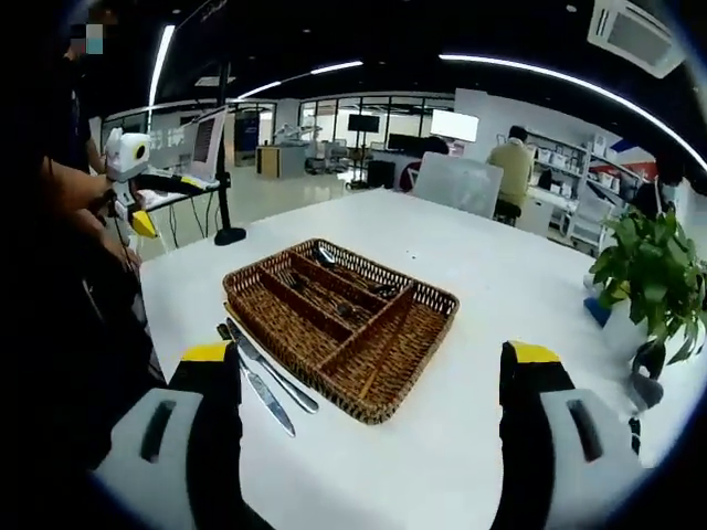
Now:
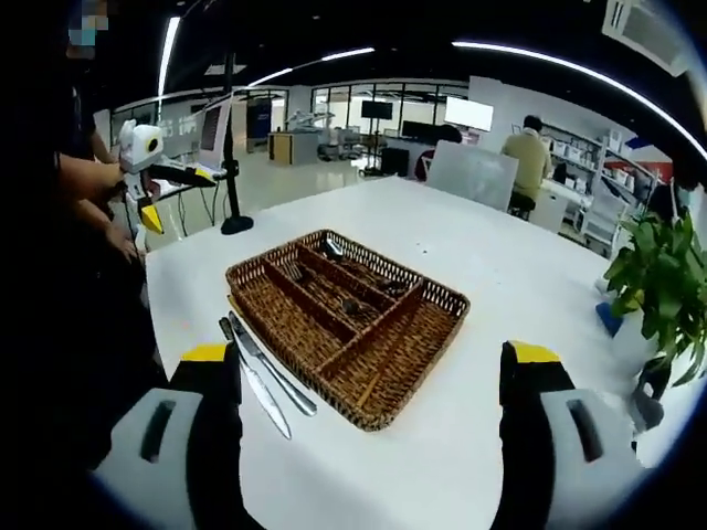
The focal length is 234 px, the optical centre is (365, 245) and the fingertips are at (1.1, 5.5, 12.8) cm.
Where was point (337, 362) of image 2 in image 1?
[335, 360]
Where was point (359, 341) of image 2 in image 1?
[356, 340]
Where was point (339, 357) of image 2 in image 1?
[338, 355]
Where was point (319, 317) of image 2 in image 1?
[316, 320]
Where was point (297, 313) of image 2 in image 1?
[293, 317]
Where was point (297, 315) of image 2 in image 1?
[294, 319]
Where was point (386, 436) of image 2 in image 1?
[386, 429]
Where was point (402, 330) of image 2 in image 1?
[396, 330]
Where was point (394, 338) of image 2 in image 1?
[389, 337]
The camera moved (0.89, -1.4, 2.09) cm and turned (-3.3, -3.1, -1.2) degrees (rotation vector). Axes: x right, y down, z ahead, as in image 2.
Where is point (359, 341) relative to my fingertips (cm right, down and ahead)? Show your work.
Match in image 1: (356, 340)
Lens distortion: small
Corrected for the turn = (356, 340) rotated by (3.3, 3.1, 1.2) degrees = (367, 324)
Shift in y = 324 - 341 = -17 px
Pixels from centre = 324 - 245 = 79 px
Depth = (focal length * move down - pixels from centre * move ahead) / shift = (234 * (-1.4) - 79 * 2.09) / (-17) = (-327.6 - 165.11) / (-17) = -492.71 / (-17) = 29.0 cm
Right of the camera ≈ -0.8 cm
Down from the camera ≈ 12.7 cm
Offset = (right, down, depth) - fingertips = (-0.8, 12.7, 29.0) - (1.1, 5.5, 12.8) = (-1.9, 7.2, 16.2) cm
Between the fingers? no
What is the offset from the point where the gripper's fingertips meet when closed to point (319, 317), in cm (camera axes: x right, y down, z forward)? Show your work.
Match in image 1: (316, 320)
Lens distortion: small
Corrected for the turn = (316, 320) rotated by (3.3, 3.1, 1.2) degrees = (328, 304)
Shift in y = 304 - 317 = -13 px
Pixels from centre = 304 - 245 = 59 px
Depth = (focal length * move down - pixels from centre * move ahead) / shift = (234 * (-1.4) - 59 * 2.09) / (-13) = (-327.6 - 123.31) / (-13) = -450.91 / (-13) = 34.7 cm
Right of the camera ≈ -7.2 cm
Down from the camera ≈ 11.2 cm
Offset = (right, down, depth) - fingertips = (-7.2, 11.2, 34.7) - (1.1, 5.5, 12.8) = (-8.3, 5.7, 21.9) cm
Between the fingers? no
